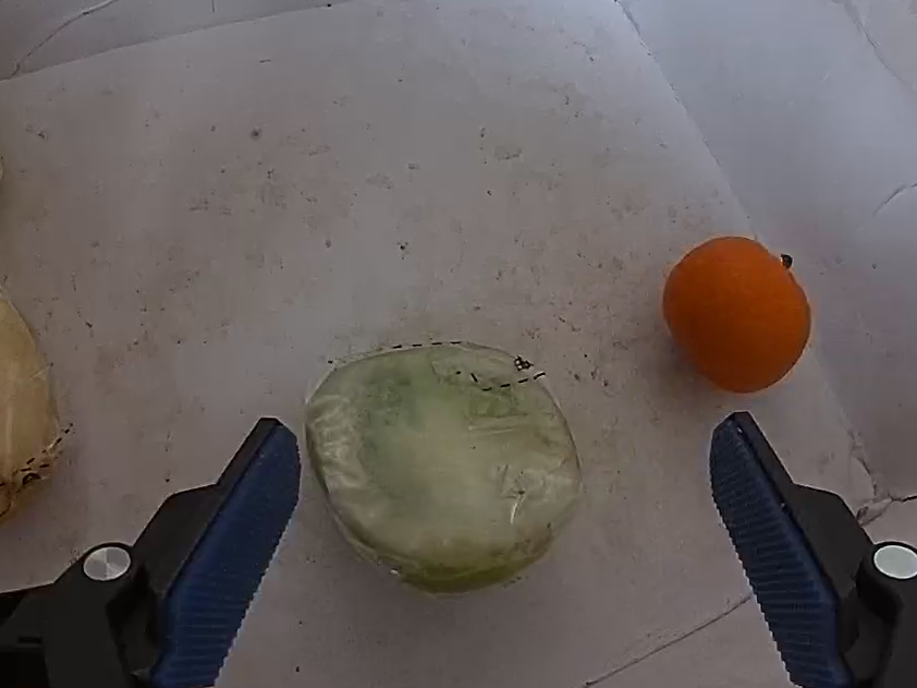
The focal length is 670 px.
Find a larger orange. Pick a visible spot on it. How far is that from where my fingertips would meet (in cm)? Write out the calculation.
Where the fingertips would meet: pixel (516, 442), depth ≈ 12.9 cm
Larger orange: pixel (733, 303), depth ≈ 17.1 cm
Forward = object depth − fingertip depth = 17.1 − 12.9 = 4.2 cm
Right of the fingertips ≈ 5.8 cm
Down from the fingertips ≈ -2.4 cm
Distance = √(forward² + right² + down²) = √(4.2² + 5.8² + (-2.4)²) = 7.6 cm
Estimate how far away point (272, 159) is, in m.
0.203
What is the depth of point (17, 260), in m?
0.167
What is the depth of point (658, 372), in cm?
20.1
